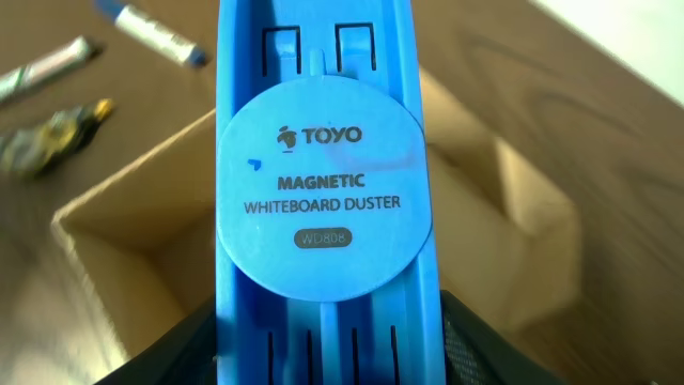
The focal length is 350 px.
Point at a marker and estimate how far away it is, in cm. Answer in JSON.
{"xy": [145, 30], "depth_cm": 34.0}
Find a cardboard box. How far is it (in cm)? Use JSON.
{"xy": [134, 229], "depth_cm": 23.2}
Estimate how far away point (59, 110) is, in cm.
31.7
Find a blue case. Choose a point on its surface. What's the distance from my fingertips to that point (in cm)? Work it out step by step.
Where the fingertips would meet: pixel (338, 318), depth ≈ 9.5 cm
Blue case: pixel (328, 313), depth ≈ 7.7 cm
Forward = object depth - fingertip depth = 7.7 - 9.5 = -1.8 cm
Right of the fingertips ≈ -0.2 cm
Down from the fingertips ≈ -0.8 cm
Distance = √(forward² + right² + down²) = √((-1.8)² + (-0.2)² + (-0.8)²) = 2.0 cm
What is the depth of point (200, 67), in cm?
33.7
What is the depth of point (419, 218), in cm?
7.7
